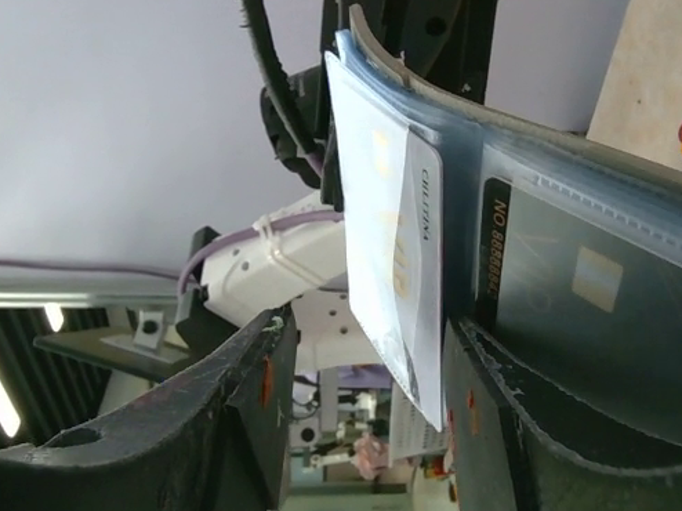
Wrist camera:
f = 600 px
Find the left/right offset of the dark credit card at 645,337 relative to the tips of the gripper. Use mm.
Right 49mm
